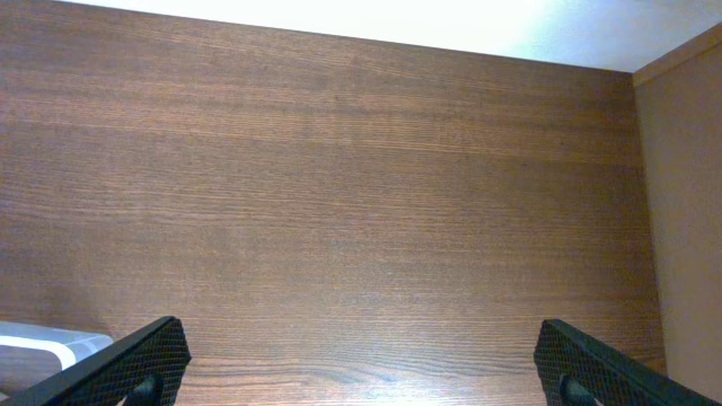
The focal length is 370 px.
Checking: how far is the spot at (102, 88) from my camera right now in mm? 412 mm from the camera.
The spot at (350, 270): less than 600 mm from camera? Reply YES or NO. YES
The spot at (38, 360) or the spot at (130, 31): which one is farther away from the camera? It's the spot at (130, 31).
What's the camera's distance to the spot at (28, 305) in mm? I'd say 363 mm.
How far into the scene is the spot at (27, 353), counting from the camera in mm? Approximately 356 mm.
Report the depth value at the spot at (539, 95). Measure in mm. Depth: 518 mm.
